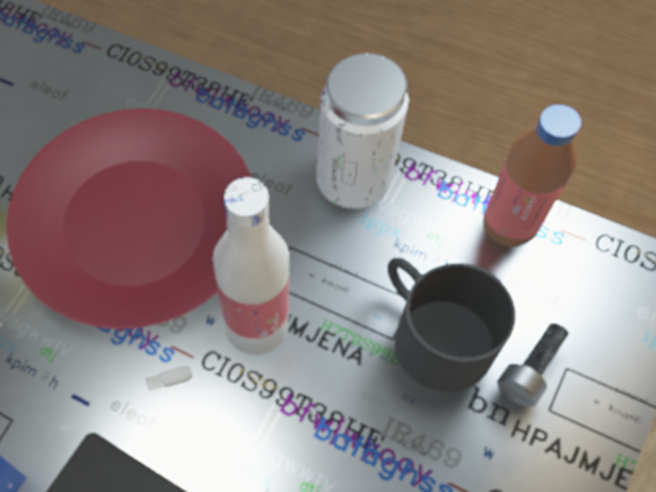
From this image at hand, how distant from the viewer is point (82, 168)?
0.861m

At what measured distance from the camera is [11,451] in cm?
72.7

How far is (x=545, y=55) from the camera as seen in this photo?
1.995 m

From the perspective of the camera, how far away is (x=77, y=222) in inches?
32.90

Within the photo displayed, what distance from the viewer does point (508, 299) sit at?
736mm

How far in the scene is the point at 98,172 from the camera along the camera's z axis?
864mm

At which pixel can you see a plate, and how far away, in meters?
(123, 217), 0.840 meters

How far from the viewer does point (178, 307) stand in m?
0.781

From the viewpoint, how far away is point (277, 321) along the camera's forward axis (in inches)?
28.91
